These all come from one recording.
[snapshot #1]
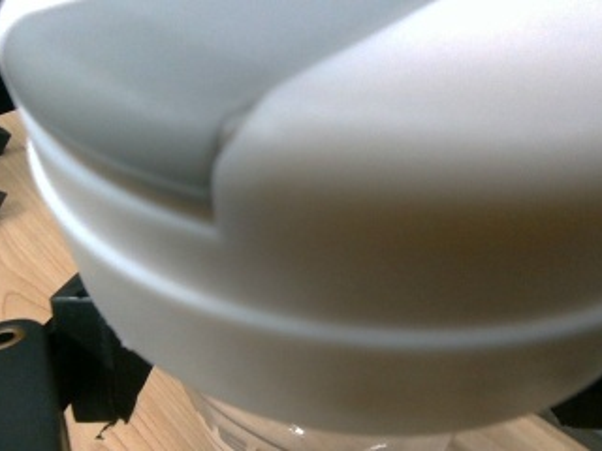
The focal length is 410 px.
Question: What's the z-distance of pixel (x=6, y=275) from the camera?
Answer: Approx. 241 millimeters.

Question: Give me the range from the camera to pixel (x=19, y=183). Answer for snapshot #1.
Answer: Approx. 311 millimeters.

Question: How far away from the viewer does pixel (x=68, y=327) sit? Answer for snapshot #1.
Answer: Approx. 71 millimeters.

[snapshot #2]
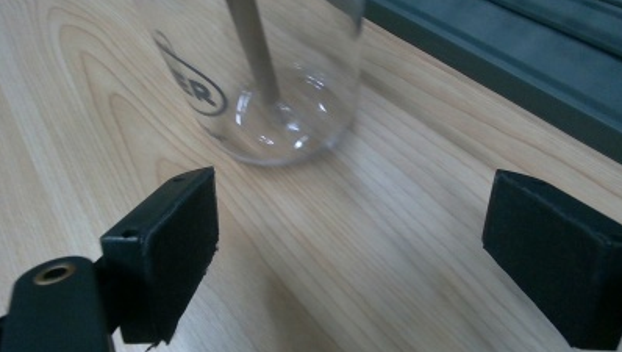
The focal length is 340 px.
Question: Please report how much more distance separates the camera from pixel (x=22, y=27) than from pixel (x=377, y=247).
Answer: Approx. 102 millimeters.

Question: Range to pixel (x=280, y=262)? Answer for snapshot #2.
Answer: Approx. 126 millimeters.

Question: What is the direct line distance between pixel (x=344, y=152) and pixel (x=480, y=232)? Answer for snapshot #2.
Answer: Approx. 63 millimeters.

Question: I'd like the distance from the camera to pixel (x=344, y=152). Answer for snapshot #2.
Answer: Approx. 150 millimeters.

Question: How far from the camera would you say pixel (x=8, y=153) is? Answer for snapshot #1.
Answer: Approx. 345 millimeters.

